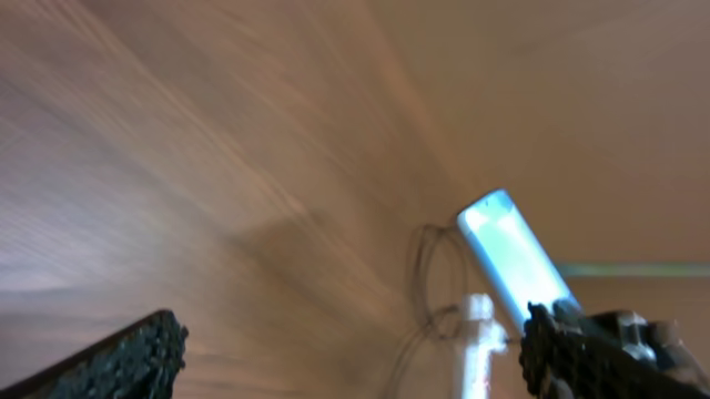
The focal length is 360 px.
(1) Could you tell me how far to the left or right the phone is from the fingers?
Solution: right by 0.123 metres
